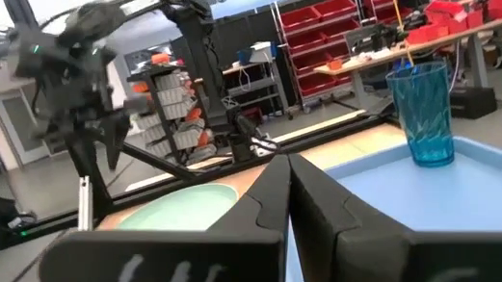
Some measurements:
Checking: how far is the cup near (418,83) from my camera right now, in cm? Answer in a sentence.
The estimated depth of the cup near (418,83) from the camera is 47 cm.
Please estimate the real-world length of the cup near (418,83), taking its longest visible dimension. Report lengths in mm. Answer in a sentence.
The actual length of the cup near (418,83) is close to 168 mm.
